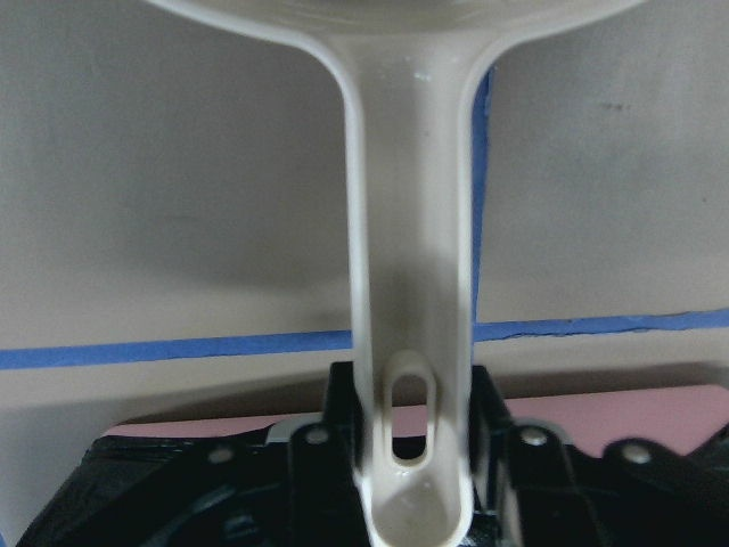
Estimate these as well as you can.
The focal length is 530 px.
Point (239, 337) appears at a camera distance of 21.9 cm.
Point (457, 223) appears at a camera distance of 14.6 cm.
Point (385, 517) appears at a camera distance of 14.4 cm.
Point (383, 382) appears at a camera distance of 14.8 cm.
Point (19, 230) appears at a camera distance of 19.8 cm.
Point (596, 300) appears at a camera distance of 22.4 cm.
Relative to the camera, point (636, 226) sits at a depth of 21.4 cm.
